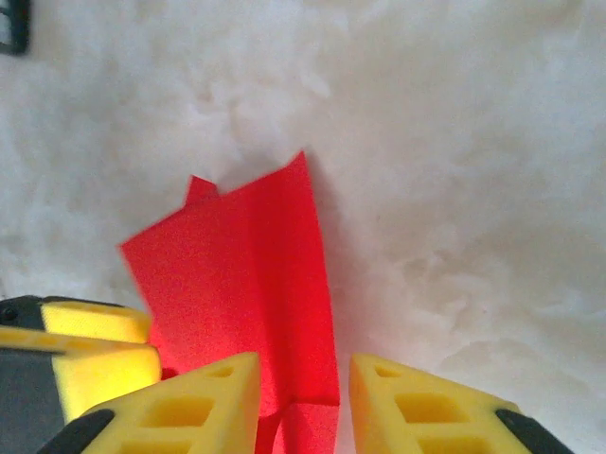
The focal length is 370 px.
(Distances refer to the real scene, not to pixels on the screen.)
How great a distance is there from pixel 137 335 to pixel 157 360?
41 mm

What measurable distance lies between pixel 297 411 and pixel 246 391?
10.0 centimetres

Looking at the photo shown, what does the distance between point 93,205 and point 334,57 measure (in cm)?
20.4

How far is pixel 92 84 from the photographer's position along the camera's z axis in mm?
257

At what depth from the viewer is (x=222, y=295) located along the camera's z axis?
0.157 meters

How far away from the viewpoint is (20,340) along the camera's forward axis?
134 mm

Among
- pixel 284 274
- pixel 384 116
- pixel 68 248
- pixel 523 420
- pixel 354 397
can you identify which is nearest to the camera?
pixel 523 420

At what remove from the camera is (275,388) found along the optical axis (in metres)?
0.162

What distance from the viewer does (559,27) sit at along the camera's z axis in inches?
4.32

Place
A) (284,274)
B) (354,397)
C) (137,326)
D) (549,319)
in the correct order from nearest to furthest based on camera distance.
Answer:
(354,397), (549,319), (284,274), (137,326)

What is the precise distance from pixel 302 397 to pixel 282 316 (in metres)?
0.037

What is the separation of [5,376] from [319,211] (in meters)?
0.124

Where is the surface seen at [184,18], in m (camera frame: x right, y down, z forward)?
(-0.065, -0.116, 0.201)

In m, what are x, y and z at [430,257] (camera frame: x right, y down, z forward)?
(0.046, 0.010, 0.133)

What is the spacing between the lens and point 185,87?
0.203 m

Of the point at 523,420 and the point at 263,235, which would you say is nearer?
the point at 523,420

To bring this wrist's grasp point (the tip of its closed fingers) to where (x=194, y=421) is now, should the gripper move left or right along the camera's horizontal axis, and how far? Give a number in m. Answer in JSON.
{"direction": "left", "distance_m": 0.022}

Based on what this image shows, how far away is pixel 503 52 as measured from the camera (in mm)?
118

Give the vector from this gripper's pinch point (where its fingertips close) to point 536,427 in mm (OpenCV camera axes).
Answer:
(36, -4, -35)

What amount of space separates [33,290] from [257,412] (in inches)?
12.90

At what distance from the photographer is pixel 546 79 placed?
112 mm

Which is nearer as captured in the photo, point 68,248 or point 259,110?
point 259,110

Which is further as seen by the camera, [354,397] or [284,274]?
[284,274]

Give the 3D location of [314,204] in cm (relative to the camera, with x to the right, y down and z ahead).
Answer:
(0.5, -1.1, 15.9)

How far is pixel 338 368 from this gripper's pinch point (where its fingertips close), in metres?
0.068

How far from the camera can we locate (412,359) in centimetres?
13.8

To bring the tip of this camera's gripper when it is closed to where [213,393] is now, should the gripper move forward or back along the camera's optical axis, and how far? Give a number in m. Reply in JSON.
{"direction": "back", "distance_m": 0.023}
